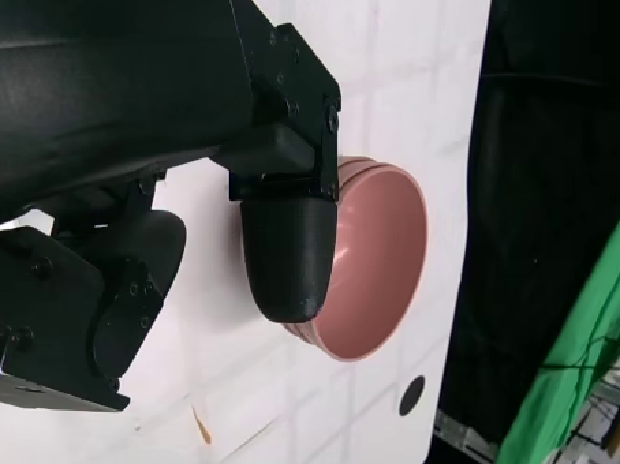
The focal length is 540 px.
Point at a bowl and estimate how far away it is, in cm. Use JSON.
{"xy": [381, 243], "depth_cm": 39.0}
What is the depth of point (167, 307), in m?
0.330
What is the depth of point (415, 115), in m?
0.459
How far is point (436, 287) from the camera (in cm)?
63.2
